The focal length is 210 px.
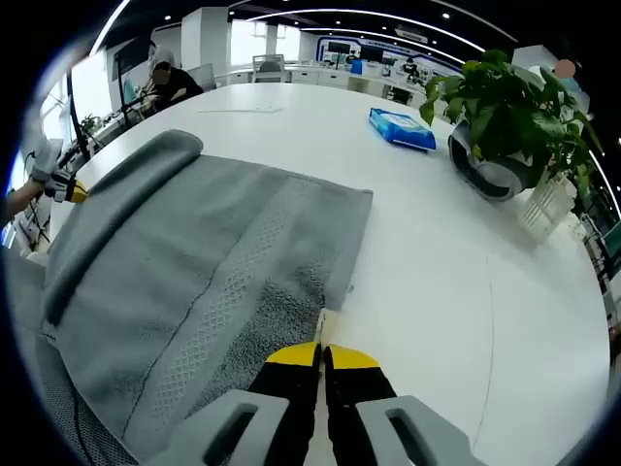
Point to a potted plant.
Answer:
(500, 116)

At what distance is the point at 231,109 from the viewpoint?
44.5cm

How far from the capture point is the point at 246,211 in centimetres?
17.5

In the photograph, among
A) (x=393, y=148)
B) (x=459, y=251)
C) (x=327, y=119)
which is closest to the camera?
(x=459, y=251)

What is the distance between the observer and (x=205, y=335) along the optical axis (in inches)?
4.21

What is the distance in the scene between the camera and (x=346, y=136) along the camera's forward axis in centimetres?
33.2

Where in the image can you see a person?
[165, 78]

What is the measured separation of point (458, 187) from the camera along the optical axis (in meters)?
0.270

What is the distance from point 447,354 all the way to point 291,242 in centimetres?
15.1

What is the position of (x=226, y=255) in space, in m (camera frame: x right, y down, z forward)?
(-0.071, 0.007, 0.144)

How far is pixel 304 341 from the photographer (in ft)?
0.381

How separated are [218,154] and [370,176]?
22.4cm

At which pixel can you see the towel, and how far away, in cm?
[194,262], 13.7 cm

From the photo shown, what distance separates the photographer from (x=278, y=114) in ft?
1.332

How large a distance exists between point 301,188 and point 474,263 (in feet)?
0.662

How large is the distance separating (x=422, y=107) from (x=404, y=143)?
12.6cm

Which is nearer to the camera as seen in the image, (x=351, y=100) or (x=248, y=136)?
(x=248, y=136)

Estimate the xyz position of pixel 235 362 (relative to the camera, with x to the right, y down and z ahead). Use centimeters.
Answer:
(-5.0, 6.9, 10.1)

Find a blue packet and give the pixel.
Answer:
(402,128)

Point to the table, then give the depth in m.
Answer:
(446, 262), 0.171 m

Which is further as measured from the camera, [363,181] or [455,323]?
[363,181]

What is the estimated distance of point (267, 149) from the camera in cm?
27.3
